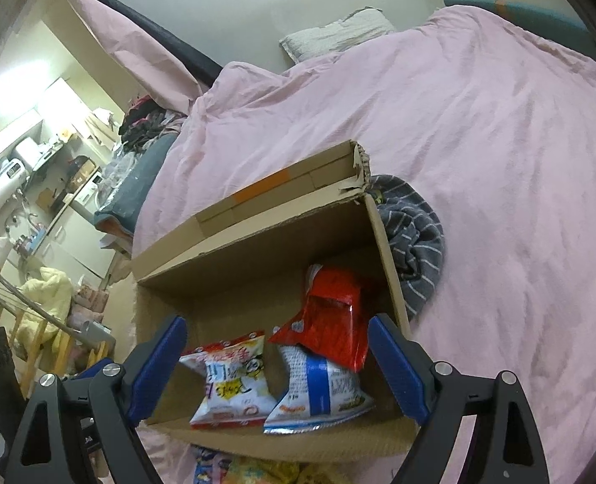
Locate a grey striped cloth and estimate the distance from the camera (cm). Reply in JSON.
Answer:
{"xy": [416, 236], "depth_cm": 25.0}

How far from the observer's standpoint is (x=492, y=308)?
0.20 metres

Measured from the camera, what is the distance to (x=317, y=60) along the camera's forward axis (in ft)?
2.83

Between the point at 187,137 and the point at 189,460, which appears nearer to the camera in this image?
the point at 189,460

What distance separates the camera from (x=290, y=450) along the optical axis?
0.493 ft

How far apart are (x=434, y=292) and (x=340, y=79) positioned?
724 millimetres

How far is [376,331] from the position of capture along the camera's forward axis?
102 millimetres

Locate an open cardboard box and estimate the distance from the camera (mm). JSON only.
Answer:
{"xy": [383, 246], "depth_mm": 163}

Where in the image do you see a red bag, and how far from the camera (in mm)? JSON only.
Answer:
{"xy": [329, 324], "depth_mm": 200}

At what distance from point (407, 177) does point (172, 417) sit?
1.506ft

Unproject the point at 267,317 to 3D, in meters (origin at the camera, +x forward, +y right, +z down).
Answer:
(0.292, -0.036, 0.089)

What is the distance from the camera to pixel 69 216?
180.0 centimetres

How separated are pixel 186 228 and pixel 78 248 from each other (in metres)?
2.42

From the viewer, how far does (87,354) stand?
1.26m

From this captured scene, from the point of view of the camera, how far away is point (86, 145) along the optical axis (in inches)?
79.99

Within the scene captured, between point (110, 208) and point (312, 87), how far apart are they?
0.72 metres

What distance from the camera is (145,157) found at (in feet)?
2.07

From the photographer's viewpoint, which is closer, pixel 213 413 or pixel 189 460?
pixel 213 413

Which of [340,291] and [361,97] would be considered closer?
[340,291]

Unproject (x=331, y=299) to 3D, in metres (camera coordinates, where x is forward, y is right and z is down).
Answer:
(0.206, 0.028, 0.047)
